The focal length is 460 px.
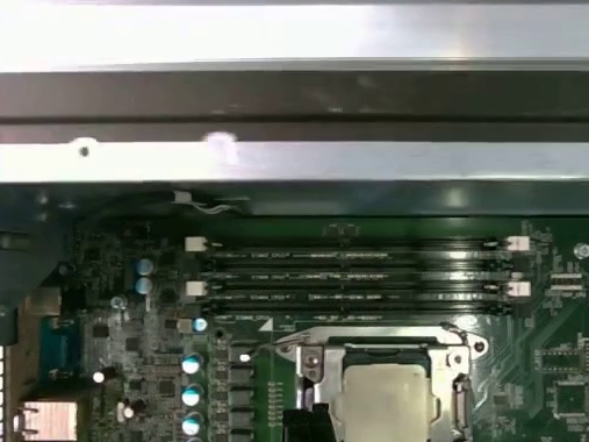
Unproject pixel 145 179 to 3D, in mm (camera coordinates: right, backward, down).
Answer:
(-25, -78, -7)

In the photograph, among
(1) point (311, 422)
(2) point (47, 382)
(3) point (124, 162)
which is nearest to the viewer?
(3) point (124, 162)

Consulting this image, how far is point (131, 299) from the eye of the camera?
22.1cm

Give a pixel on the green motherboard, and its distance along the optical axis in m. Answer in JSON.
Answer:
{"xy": [573, 371], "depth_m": 0.223}

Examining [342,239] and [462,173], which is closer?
[462,173]

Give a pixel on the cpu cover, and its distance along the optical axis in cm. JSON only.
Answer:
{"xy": [458, 371], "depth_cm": 21.6}

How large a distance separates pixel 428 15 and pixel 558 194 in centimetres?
13.6

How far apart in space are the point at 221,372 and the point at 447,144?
175 mm

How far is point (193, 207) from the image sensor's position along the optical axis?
202 mm

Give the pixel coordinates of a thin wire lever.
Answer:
[285,343]

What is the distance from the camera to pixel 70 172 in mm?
77

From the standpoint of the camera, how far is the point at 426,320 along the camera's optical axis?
0.222 m

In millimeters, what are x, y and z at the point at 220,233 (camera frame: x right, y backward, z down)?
(-36, -224, 6)

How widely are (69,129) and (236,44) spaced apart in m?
0.202

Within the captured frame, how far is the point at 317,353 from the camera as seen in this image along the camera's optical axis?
8.45 inches

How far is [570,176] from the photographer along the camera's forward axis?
0.079m

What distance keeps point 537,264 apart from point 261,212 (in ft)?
0.450

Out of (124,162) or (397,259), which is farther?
(397,259)

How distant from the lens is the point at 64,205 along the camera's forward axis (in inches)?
6.69

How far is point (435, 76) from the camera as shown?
7.8cm
